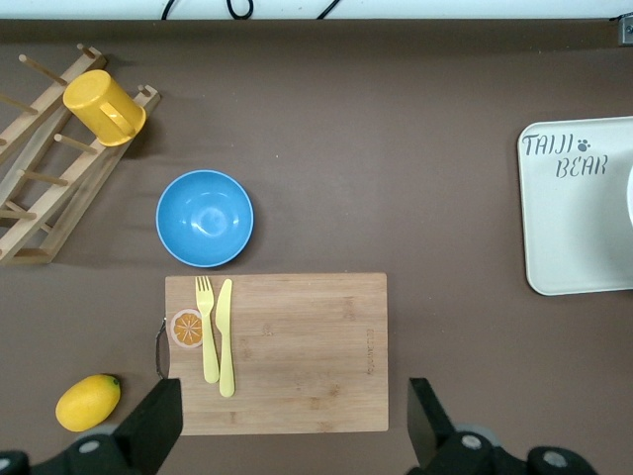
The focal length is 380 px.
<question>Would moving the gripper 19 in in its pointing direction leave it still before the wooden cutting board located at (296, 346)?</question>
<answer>nope</answer>
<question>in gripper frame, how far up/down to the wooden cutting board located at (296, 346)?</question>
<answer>5.1 in down</answer>
